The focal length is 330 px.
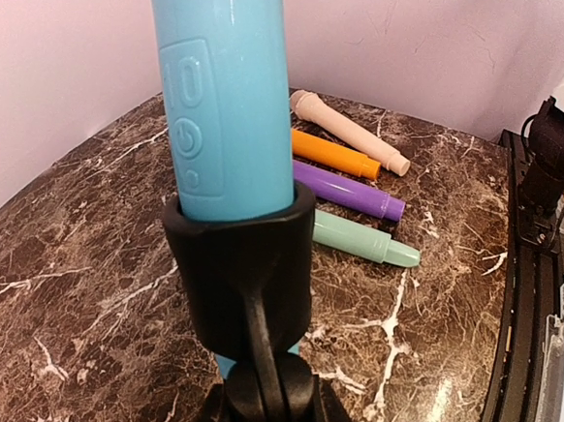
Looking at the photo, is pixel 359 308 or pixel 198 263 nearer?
pixel 198 263

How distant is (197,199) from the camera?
83 millimetres

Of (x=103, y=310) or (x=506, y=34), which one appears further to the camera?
(x=506, y=34)

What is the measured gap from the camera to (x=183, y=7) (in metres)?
0.067

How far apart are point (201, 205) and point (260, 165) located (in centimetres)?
1.8

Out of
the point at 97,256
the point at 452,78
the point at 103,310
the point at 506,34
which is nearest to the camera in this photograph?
the point at 103,310

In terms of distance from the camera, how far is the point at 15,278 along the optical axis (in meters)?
0.320

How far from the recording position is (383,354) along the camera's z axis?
262 mm

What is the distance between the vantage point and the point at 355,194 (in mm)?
375

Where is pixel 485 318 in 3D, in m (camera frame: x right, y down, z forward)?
(0.204, 0.105, 0.277)

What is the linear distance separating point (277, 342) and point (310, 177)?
31.8 cm

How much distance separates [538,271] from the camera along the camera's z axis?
1.016 ft

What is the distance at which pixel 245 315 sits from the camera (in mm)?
82

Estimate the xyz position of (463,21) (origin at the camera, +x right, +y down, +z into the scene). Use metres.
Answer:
(0.327, -0.338, 0.468)

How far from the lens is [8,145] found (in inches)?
16.90

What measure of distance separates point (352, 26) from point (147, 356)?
2.112 ft

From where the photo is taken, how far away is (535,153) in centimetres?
33.7

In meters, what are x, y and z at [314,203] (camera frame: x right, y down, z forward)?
(0.009, -0.002, 0.089)

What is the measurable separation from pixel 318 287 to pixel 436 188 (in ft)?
0.751

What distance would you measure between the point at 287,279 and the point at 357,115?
531 mm

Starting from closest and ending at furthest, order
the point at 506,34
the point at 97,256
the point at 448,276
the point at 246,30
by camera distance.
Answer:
the point at 246,30, the point at 448,276, the point at 97,256, the point at 506,34

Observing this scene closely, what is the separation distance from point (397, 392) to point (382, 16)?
60.6cm

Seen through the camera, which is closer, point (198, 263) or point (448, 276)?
point (198, 263)
